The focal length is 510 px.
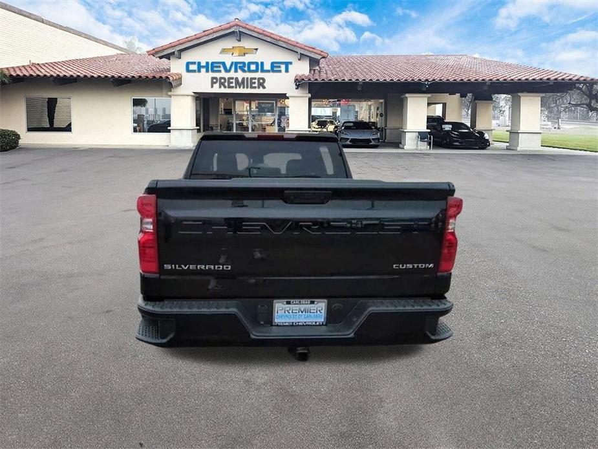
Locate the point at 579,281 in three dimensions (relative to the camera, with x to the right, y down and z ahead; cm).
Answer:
(341, 69, 617)

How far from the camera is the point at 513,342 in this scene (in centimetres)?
442

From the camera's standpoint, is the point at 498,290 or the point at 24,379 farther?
the point at 498,290

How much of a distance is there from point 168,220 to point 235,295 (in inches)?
26.2

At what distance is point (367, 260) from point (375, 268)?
0.08m

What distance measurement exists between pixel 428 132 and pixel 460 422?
25.5 m

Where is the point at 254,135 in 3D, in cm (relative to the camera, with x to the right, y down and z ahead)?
(-43, -86, 493)

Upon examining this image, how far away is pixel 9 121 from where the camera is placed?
25844 mm

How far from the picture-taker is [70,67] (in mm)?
26469

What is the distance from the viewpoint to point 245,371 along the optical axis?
3857 mm

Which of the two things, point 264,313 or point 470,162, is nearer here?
point 264,313

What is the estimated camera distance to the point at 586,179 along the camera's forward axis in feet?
53.7

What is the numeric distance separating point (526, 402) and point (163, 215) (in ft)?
8.93

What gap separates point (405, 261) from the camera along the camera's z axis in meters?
3.39

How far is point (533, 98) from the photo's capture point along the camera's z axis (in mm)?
25797

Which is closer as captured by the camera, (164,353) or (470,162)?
(164,353)

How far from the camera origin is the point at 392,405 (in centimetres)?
339

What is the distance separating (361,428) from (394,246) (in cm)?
116

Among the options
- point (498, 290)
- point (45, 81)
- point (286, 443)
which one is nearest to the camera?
point (286, 443)

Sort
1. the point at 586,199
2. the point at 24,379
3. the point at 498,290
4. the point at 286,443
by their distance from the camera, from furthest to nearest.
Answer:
the point at 586,199
the point at 498,290
the point at 24,379
the point at 286,443

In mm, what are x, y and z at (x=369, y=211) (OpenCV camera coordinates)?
(457, -82, 3293)

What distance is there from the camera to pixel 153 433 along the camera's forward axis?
3053 mm

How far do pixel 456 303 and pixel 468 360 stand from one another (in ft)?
4.50
